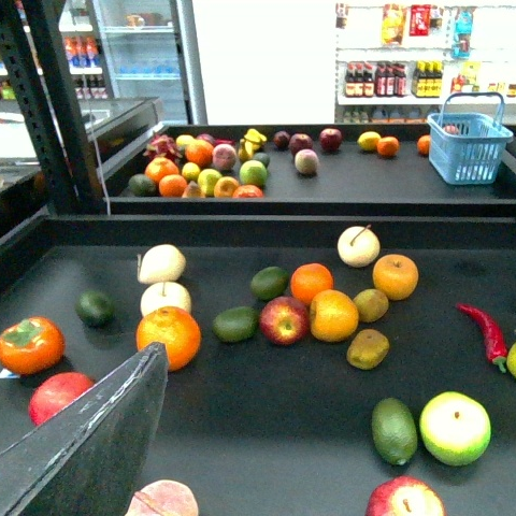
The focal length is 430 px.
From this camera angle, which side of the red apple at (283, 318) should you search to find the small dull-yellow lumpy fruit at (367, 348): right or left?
right
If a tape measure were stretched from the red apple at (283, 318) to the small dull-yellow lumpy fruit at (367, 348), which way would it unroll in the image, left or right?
right
